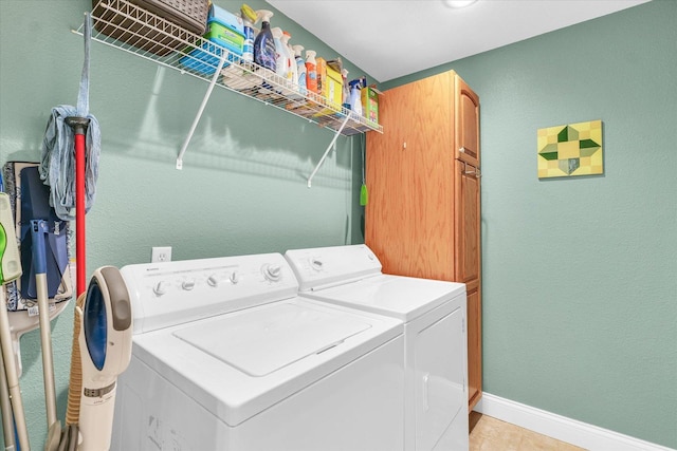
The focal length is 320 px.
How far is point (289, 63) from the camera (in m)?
1.62
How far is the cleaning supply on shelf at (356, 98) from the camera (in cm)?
209.8
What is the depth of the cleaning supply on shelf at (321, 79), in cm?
183.1
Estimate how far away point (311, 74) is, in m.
1.77
